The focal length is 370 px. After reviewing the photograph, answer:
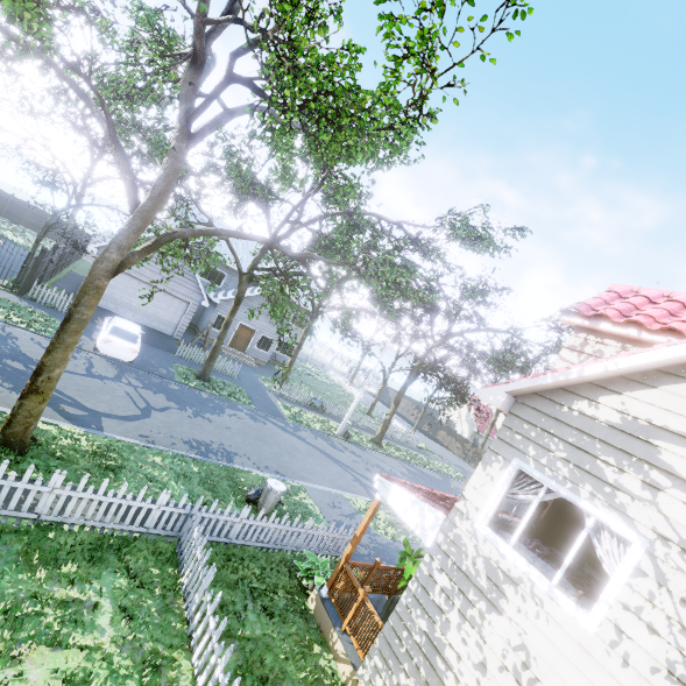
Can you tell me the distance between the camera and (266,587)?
8.38 m

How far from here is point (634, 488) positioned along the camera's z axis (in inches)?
199

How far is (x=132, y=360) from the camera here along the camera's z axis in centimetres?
1688

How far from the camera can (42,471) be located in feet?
27.2

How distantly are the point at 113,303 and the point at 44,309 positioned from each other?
379cm

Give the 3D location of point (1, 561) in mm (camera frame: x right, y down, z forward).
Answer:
(-5603, 3596, 5916)

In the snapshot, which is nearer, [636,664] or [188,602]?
[636,664]

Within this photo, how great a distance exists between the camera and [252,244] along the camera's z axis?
3599 centimetres

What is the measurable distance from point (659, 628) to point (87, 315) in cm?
1109

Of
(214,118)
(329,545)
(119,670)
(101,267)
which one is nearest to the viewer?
(119,670)

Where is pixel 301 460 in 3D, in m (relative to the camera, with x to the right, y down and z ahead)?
(-1.98, 5.51, 17.21)

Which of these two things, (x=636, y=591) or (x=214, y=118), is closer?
(x=636, y=591)

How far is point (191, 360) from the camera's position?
22604 millimetres

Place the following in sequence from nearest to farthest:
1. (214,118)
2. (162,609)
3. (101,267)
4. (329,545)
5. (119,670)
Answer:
(119,670)
(162,609)
(101,267)
(214,118)
(329,545)

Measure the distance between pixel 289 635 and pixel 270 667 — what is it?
995 millimetres

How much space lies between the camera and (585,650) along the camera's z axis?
4.73 metres

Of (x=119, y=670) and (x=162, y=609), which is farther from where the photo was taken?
(x=162, y=609)

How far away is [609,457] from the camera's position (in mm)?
5393

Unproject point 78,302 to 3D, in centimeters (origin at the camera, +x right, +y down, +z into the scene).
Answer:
(-593, -90, 825)

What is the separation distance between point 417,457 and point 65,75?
1169 inches

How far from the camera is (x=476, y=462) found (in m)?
41.8

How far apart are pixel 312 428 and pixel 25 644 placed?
1842cm

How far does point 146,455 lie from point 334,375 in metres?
38.3
